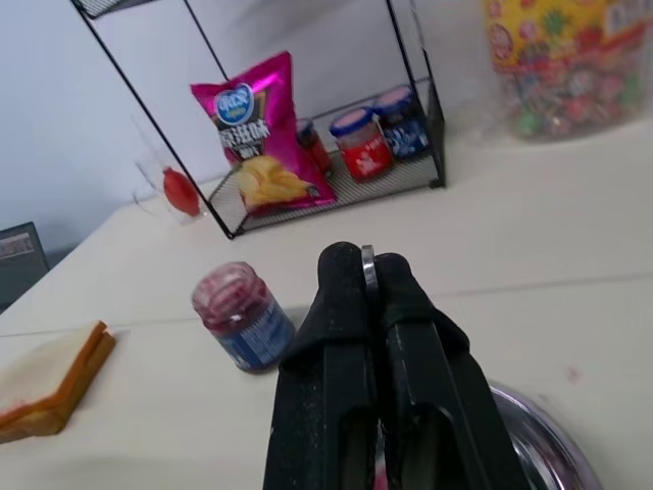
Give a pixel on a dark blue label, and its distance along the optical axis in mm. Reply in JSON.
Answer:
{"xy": [256, 339], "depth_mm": 303}

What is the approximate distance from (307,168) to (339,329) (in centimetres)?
44.3

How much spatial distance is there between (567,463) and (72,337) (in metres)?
0.497

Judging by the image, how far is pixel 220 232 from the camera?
0.599m

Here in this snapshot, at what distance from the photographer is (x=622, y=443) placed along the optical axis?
0.615 ft

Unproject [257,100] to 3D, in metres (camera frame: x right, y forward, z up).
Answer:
(-0.075, 0.458, 0.165)

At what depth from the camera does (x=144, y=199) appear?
906 millimetres

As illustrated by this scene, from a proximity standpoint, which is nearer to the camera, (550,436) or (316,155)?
(550,436)

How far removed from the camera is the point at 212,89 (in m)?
0.483

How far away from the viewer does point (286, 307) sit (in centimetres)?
39.1

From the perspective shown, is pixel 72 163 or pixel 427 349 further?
pixel 72 163

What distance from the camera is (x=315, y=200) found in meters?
0.518

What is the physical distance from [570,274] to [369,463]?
28.2 centimetres

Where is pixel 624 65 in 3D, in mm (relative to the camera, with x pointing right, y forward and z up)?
(270, 358, 161)

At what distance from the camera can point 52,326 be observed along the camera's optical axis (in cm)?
59.5

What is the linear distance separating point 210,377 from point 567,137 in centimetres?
42.0

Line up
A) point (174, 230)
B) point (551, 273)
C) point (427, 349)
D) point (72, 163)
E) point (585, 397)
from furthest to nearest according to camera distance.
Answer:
1. point (72, 163)
2. point (174, 230)
3. point (551, 273)
4. point (585, 397)
5. point (427, 349)

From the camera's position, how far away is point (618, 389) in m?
0.210
